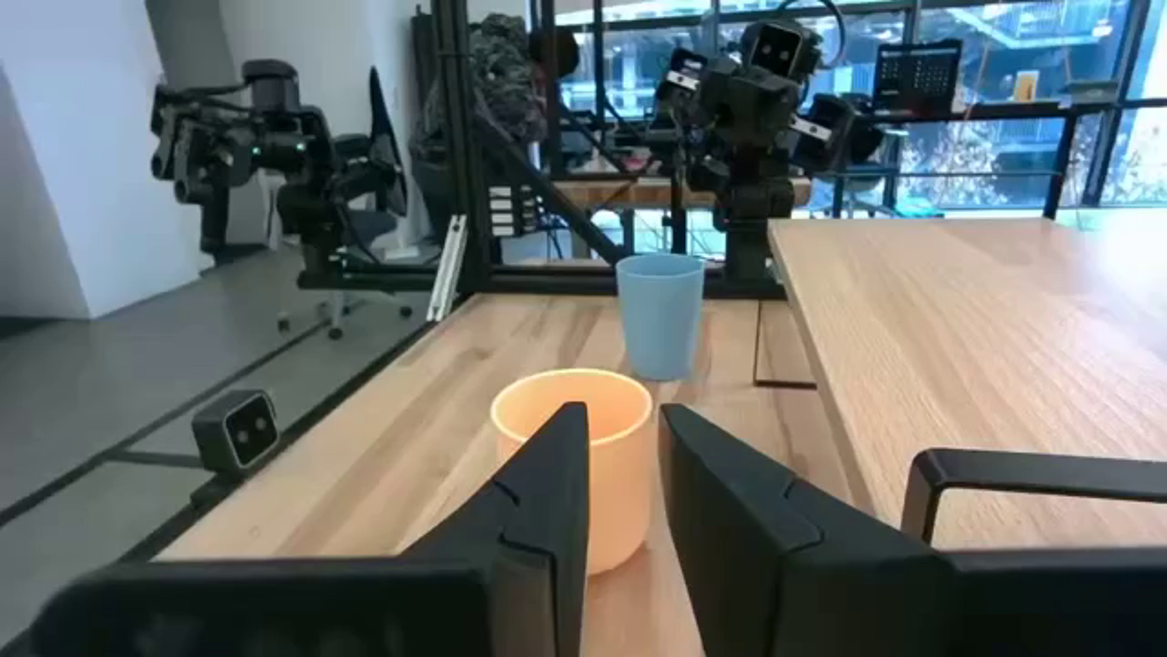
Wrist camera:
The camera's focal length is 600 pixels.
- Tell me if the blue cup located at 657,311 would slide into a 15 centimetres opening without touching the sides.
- Yes.
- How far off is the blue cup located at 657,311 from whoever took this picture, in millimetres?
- About 507 millimetres from the camera.
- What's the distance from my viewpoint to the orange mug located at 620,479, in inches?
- The depth is 11.7 inches.
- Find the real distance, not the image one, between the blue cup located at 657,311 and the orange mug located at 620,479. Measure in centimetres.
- Just about 23.2 centimetres.
